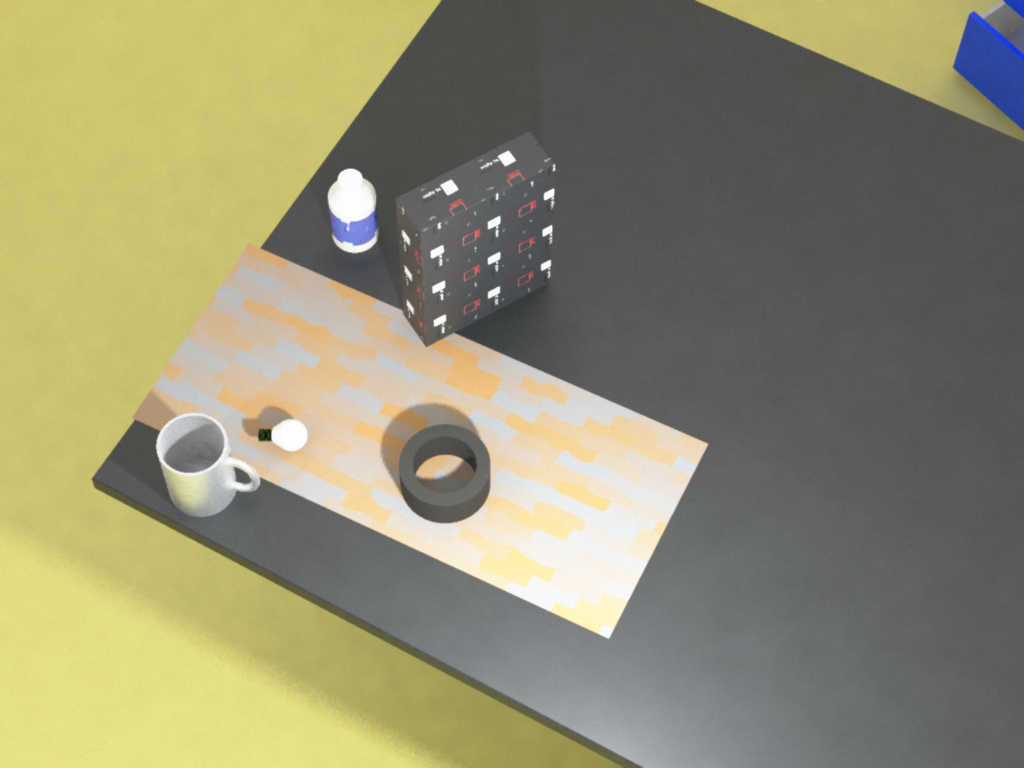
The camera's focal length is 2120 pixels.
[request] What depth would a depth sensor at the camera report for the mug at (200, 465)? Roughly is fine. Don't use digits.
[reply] two hundred fifty-six centimetres
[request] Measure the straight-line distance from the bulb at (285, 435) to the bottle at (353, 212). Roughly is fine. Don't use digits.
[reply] thirty centimetres
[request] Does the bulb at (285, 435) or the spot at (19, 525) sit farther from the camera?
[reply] the spot at (19, 525)
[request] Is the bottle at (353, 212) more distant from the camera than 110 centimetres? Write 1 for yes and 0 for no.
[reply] 1
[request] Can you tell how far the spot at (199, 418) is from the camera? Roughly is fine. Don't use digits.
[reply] two hundred forty-eight centimetres
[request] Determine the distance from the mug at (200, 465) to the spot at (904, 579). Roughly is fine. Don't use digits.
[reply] eighty-five centimetres
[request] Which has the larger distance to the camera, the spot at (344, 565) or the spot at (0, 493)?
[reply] the spot at (0, 493)
